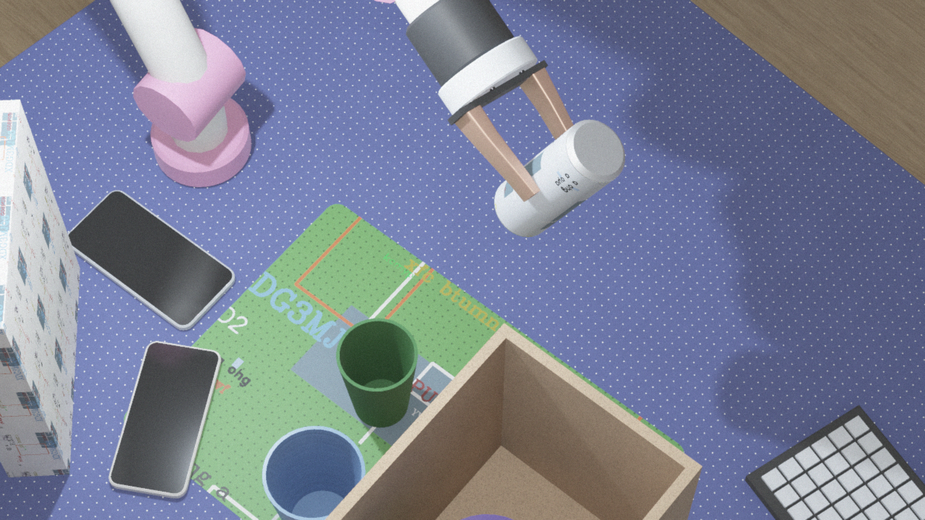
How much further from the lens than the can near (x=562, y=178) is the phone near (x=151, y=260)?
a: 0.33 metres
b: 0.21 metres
a: 0.33 metres

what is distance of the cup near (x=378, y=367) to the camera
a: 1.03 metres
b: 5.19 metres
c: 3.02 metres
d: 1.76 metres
d: 1.76 metres

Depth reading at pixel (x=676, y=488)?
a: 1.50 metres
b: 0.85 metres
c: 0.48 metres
a: 1.50 metres

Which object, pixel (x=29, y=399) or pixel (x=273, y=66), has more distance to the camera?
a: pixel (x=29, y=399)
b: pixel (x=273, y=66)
b: pixel (x=273, y=66)

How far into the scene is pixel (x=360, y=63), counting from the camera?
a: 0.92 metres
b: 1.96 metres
b: 1.96 metres

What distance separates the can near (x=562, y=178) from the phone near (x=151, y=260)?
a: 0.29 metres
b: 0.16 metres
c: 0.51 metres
c: 0.51 metres

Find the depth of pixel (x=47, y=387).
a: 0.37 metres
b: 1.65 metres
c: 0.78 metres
b: 1.65 metres

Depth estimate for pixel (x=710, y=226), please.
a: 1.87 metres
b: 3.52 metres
a: 1.87 metres

